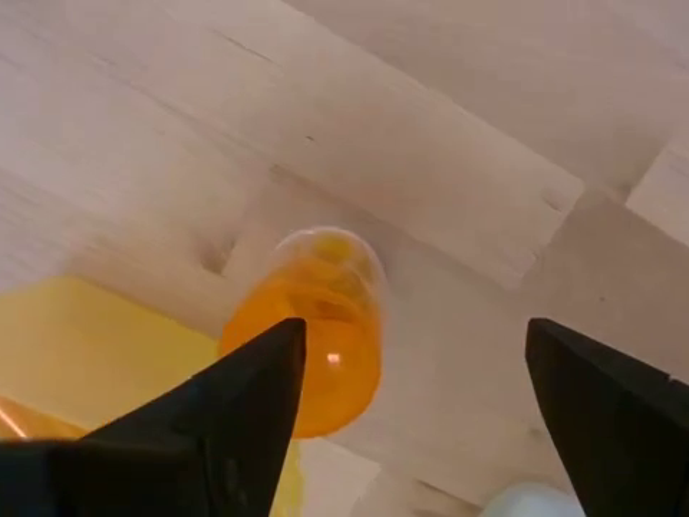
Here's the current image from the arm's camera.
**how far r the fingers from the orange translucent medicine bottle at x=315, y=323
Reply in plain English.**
Approximately 1.1 inches.

